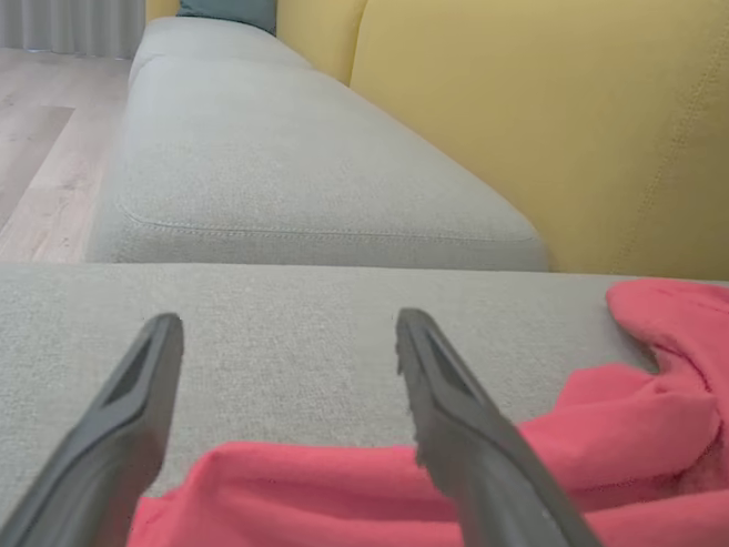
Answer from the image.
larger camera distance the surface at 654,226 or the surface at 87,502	the surface at 654,226
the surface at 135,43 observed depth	322.3 centimeters
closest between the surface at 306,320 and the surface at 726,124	the surface at 306,320
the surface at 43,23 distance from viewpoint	301.3 centimeters
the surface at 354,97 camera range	124.1 centimeters
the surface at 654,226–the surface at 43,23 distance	355.8 centimeters
